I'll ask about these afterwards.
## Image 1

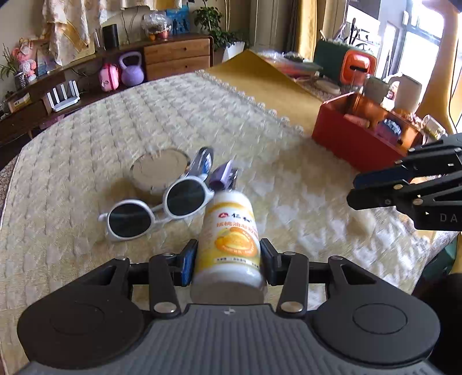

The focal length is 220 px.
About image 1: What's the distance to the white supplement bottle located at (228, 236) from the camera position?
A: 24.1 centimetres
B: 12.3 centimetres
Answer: B
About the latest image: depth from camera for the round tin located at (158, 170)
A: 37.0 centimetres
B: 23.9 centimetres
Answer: B
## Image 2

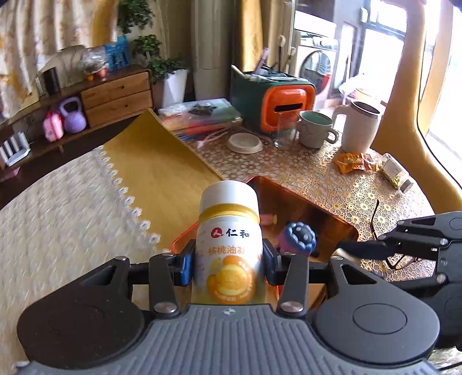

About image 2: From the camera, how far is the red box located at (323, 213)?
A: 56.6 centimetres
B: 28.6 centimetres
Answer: B
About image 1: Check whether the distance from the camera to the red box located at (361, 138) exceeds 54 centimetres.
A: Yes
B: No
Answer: B
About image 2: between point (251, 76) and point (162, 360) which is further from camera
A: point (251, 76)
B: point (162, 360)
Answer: A
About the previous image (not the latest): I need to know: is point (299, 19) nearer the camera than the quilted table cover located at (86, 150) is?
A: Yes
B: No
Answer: B
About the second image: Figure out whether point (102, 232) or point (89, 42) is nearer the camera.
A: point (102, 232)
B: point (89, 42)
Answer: A
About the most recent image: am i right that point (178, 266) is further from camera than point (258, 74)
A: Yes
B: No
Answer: B
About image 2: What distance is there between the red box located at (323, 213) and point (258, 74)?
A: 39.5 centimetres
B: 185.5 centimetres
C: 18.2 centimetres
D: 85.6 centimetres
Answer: A
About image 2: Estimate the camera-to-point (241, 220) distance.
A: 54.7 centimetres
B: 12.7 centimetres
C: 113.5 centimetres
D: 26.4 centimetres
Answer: B
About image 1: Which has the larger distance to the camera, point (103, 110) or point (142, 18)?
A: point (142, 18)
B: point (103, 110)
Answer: A
